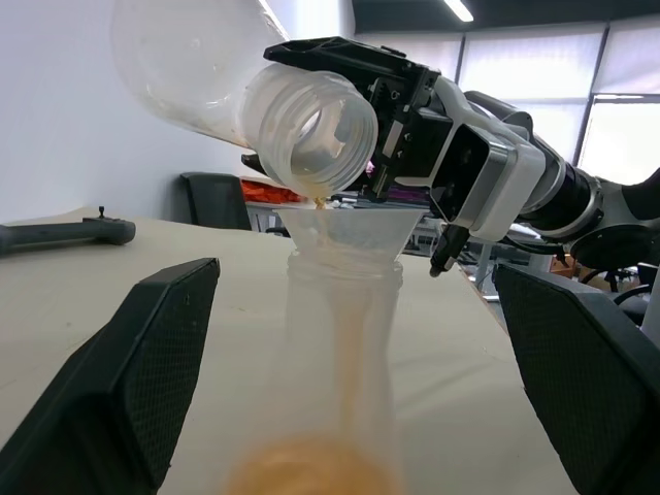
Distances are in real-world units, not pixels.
[request] how far the spot at column 393, row 171 from the spot at column 162, row 459
[reply] roughly 6.5 inches
[request] What's the camera's distance to the spot at column 500, row 226?
[reply] roughly 6.8 inches
[request] Does the spot at column 393, row 171 lie beyond 16 inches of the camera? (Y/N)
[reply] N
[request] Estimate the distance between the camera and the spot at column 319, row 109.
[reply] roughly 6.7 inches
[request] closest to cam between the spot at column 464, row 369 and the spot at column 137, row 357?
[reply] the spot at column 137, row 357
[request] Give me the range from the camera to the spot at column 162, row 459.
[reply] roughly 2.7 inches
[request] Report the depth value at the spot at column 409, row 187.
[reply] roughly 8.7 inches
